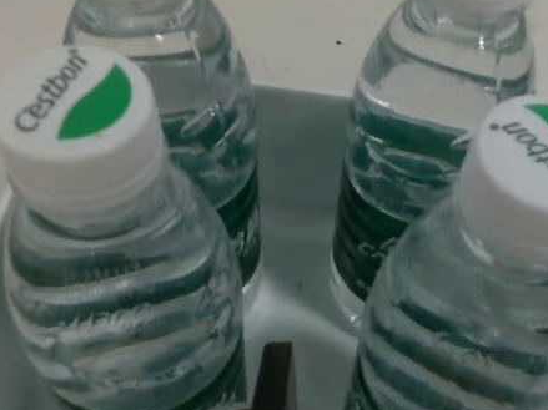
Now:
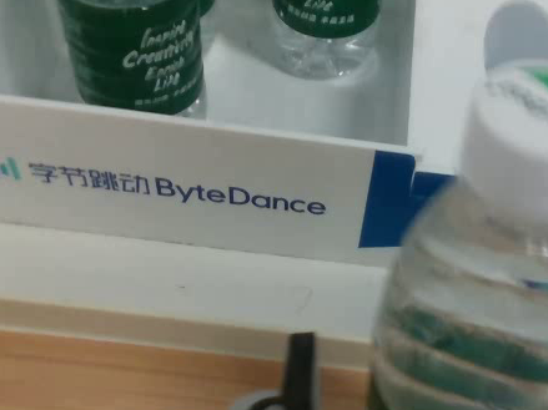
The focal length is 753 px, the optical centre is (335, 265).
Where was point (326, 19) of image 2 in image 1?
hidden
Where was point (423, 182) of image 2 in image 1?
out of view
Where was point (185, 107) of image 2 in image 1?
out of view
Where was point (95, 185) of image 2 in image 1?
out of view
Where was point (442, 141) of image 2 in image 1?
out of view
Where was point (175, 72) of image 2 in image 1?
out of view
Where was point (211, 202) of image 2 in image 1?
out of view
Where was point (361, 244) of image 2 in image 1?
out of view
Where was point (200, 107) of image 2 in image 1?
out of view
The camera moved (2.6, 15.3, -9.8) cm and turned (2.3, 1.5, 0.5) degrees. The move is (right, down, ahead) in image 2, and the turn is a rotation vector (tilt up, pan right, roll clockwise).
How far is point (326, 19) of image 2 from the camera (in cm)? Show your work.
Match in image 1: hidden, so can't triangulate
Depth ≈ 39.6 cm
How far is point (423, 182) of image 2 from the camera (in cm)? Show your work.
Match in image 1: out of view, so can't triangulate
Depth ≈ 30.7 cm
